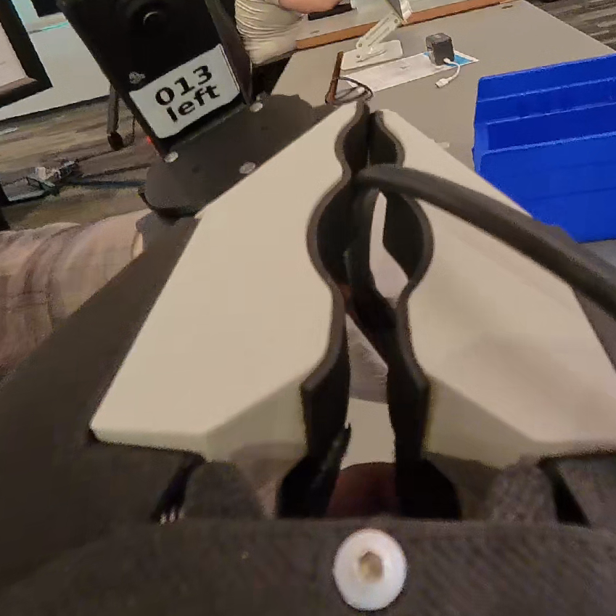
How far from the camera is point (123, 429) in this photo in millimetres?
72

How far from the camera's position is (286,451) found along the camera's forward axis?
7.7 centimetres

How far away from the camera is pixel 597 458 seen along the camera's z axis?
6.5cm

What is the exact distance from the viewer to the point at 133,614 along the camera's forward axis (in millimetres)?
56

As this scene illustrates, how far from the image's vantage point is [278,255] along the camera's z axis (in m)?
0.089

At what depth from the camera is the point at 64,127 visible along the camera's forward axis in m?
4.721

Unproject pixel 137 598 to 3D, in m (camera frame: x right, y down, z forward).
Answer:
(-0.013, 0.022, 0.056)

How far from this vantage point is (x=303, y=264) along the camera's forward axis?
0.289 feet

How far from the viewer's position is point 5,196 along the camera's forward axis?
352.4 cm

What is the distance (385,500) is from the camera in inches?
12.88

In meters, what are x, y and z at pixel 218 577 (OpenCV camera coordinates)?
(-0.007, 0.021, 0.057)
